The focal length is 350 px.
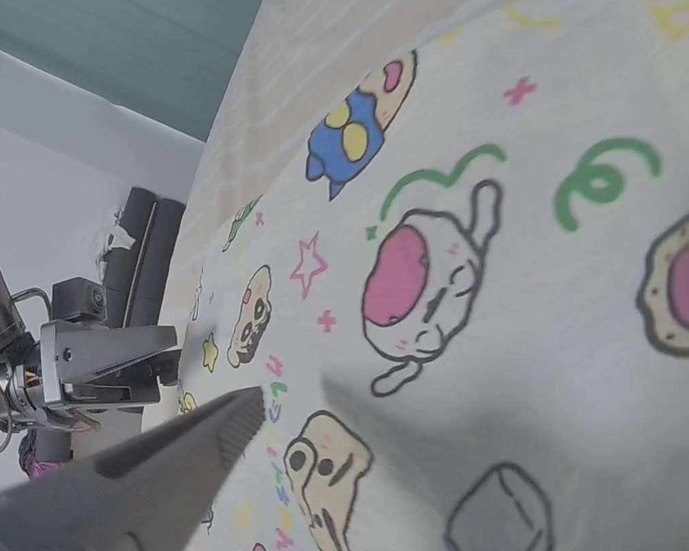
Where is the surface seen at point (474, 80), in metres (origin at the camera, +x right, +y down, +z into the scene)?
(0.031, -0.048, 0.074)

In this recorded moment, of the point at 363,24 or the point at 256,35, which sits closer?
the point at 363,24

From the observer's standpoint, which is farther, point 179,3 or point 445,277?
point 179,3

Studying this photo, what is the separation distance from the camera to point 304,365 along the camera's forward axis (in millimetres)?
119

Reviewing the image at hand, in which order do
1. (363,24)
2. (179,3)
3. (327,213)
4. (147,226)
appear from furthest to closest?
(147,226)
(179,3)
(363,24)
(327,213)

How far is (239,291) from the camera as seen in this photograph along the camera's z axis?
0.178 m

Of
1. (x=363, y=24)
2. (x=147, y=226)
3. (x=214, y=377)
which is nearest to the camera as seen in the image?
(x=214, y=377)

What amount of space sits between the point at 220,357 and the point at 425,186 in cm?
14.9

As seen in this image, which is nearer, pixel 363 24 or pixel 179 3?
pixel 363 24

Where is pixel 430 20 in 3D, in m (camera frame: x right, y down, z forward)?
(0.047, -0.151, 0.171)

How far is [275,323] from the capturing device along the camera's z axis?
14.1 centimetres

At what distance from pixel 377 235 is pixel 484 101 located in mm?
46

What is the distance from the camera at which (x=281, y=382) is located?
13.0 cm

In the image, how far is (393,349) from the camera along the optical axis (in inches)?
3.48

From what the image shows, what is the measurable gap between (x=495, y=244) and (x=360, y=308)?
44mm

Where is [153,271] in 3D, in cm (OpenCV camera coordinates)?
(-103.8, 0.1, 184.1)

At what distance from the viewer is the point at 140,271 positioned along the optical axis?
180.5 centimetres

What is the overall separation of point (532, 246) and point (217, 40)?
191.9 centimetres

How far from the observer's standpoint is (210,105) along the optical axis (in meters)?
1.873

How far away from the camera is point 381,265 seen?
95 millimetres

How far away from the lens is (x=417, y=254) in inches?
3.32

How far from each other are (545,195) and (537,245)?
0.010m

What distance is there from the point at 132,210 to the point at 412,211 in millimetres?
2153
